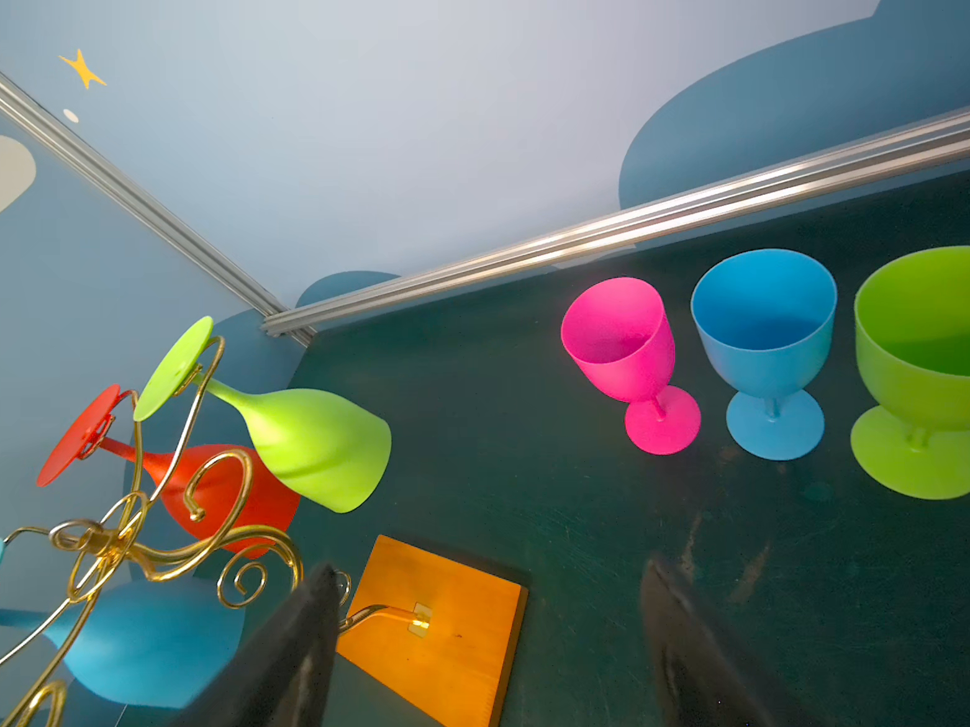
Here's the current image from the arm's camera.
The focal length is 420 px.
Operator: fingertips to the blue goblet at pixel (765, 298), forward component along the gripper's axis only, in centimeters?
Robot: 23.8 cm.
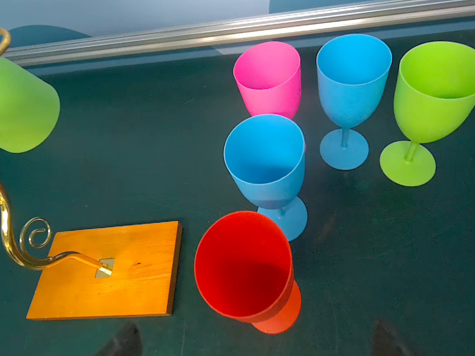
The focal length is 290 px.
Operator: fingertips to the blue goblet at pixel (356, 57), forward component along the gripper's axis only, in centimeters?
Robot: 33.0 cm.
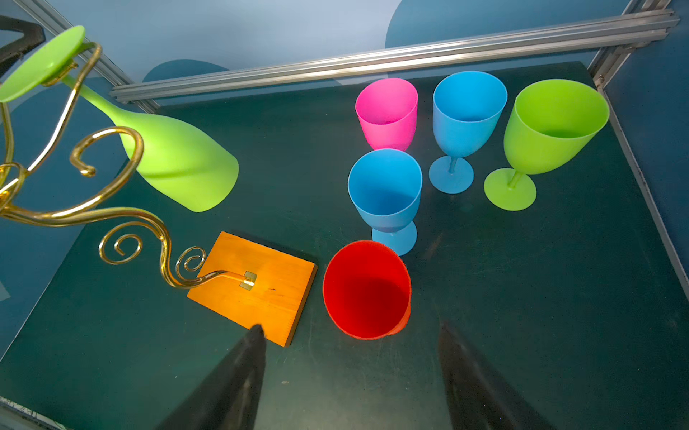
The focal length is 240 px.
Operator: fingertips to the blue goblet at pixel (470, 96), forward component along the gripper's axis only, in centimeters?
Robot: 29.5 cm.
